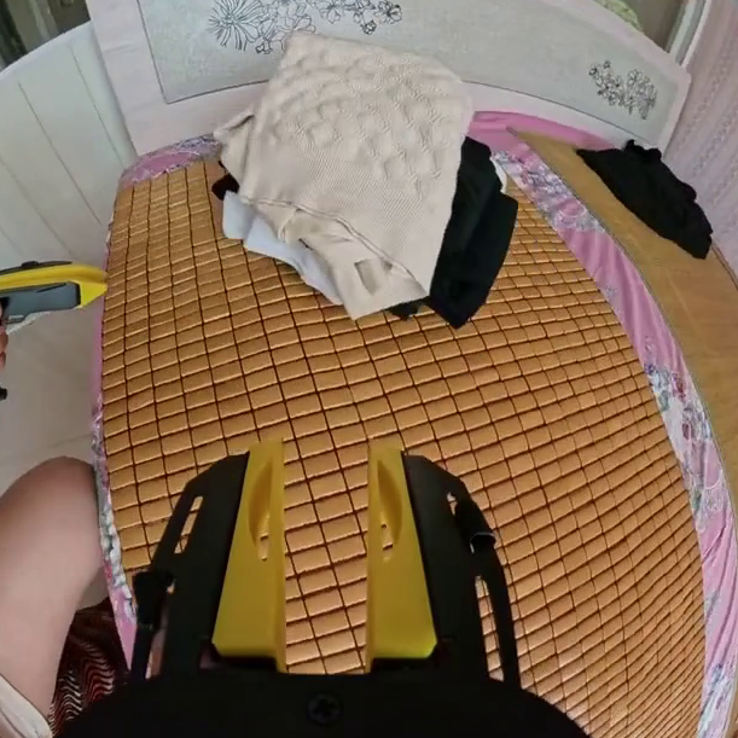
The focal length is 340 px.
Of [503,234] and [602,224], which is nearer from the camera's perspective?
[503,234]

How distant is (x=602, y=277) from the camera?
635 mm

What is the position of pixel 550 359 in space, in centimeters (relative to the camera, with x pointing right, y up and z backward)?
(28.5, 2.5, -50.5)

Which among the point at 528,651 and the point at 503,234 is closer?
the point at 528,651

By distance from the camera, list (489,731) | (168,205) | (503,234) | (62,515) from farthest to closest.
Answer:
(168,205) → (503,234) → (62,515) → (489,731)

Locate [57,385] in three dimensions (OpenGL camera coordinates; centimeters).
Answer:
(-117.9, 0.3, -96.2)

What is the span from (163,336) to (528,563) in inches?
23.32

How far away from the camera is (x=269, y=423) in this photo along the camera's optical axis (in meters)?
0.401

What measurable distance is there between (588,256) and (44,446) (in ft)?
5.690

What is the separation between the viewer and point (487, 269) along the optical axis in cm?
41.5

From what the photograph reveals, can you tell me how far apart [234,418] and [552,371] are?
46.7 centimetres

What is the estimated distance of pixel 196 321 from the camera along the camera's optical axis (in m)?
0.457

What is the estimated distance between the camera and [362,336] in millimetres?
474

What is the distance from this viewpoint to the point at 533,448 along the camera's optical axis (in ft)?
1.425

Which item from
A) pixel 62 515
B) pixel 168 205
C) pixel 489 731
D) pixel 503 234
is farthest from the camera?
pixel 168 205

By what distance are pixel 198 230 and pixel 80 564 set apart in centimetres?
56.9

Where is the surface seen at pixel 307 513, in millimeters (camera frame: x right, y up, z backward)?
(-69, -164, -357)

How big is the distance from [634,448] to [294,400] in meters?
0.547

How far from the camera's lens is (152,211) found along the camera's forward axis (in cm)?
57.2

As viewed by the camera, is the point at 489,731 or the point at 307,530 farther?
the point at 307,530

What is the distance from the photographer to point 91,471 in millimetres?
365

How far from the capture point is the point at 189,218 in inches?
22.21

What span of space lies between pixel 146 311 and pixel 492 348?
0.527 metres
